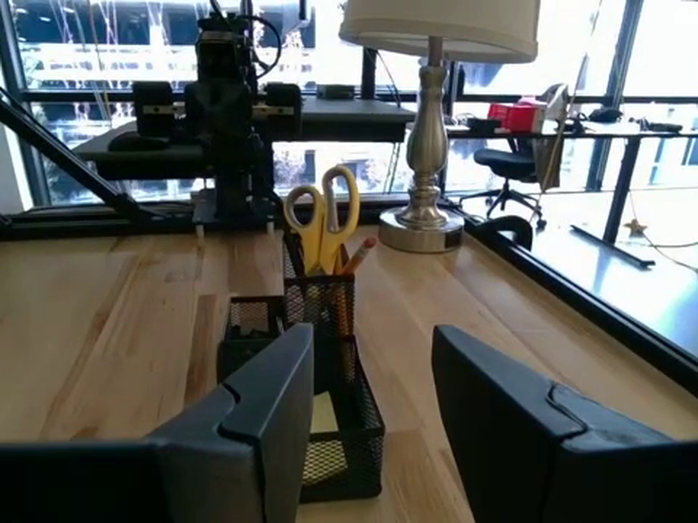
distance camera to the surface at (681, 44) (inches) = 153
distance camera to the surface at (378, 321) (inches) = 19
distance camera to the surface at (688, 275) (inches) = 112
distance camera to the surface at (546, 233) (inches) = 139
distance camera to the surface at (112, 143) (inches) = 39
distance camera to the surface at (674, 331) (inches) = 88
